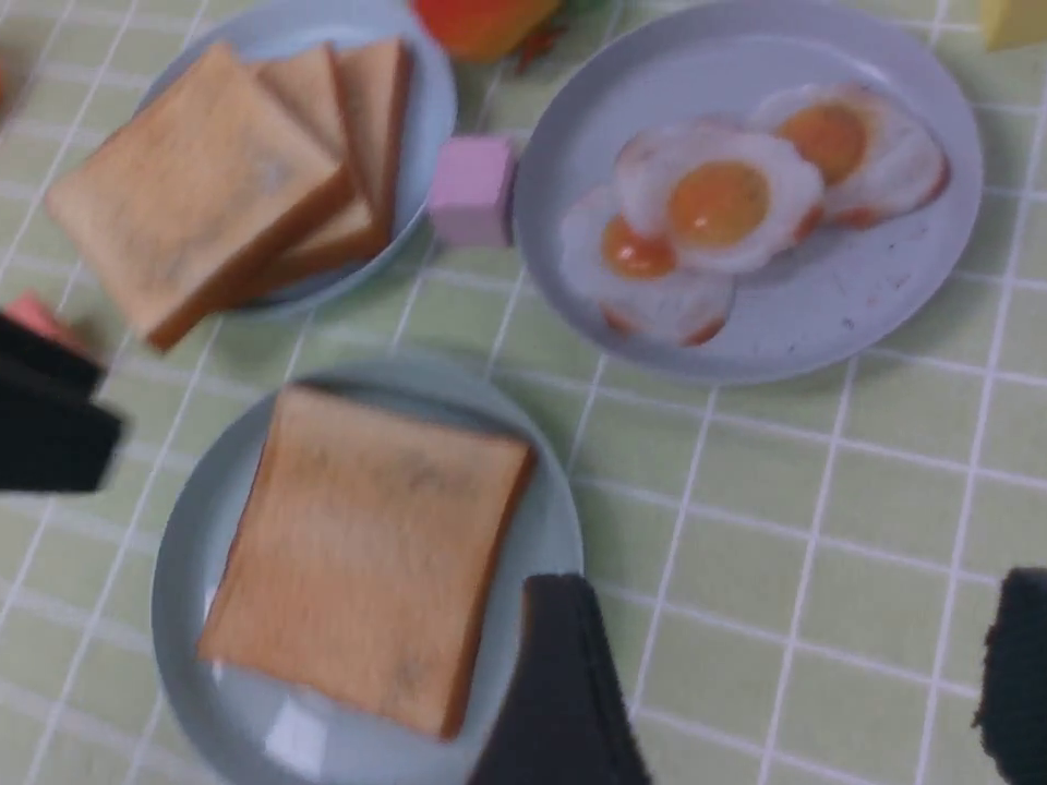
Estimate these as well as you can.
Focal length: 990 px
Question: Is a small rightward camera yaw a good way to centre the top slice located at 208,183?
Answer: no

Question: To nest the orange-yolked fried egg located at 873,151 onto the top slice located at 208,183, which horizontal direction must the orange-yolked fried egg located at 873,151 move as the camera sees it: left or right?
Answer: left

